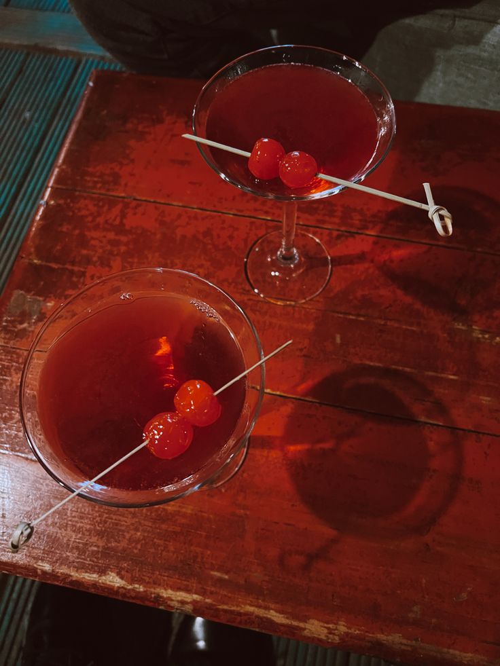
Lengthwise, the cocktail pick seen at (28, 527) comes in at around 14cm.
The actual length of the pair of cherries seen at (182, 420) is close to 4cm.
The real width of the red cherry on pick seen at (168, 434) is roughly 2cm.
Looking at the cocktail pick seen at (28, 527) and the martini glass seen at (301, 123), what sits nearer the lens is the cocktail pick.
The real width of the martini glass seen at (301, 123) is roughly 9cm.
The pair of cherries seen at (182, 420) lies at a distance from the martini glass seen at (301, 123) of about 16cm.
